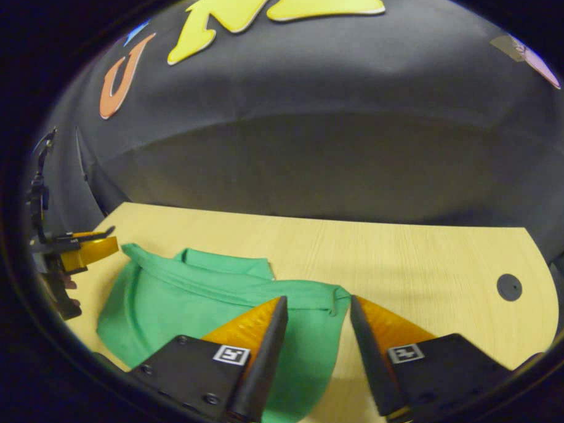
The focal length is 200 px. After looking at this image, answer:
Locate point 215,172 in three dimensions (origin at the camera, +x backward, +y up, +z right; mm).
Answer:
(-316, 75, -114)

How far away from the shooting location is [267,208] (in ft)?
1.115

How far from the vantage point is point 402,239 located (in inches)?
9.37

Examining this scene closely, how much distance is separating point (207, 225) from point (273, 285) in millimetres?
201

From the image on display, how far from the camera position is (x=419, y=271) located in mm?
187

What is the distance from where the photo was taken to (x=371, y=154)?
0.711 feet

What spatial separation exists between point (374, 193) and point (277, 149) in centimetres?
15.1

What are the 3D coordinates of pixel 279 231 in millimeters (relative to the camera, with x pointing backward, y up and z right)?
(-302, -35, -4)

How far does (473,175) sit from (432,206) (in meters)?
0.089

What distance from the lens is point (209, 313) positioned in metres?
0.183

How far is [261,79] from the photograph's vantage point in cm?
19.1

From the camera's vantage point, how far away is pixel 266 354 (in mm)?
68

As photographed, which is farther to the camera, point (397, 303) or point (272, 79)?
point (272, 79)

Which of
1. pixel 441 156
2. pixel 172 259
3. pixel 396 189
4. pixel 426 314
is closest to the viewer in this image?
pixel 426 314

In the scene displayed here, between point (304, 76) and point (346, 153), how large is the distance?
122 mm

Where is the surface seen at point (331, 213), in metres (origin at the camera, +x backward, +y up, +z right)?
(-0.306, -0.004, 0.078)

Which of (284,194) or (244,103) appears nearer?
(244,103)

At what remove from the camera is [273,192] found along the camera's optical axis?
311mm

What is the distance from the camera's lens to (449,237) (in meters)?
0.215

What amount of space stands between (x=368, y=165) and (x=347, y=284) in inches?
6.62

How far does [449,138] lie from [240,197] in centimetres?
33.5

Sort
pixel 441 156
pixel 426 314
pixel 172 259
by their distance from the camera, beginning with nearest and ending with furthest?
pixel 426 314 < pixel 441 156 < pixel 172 259
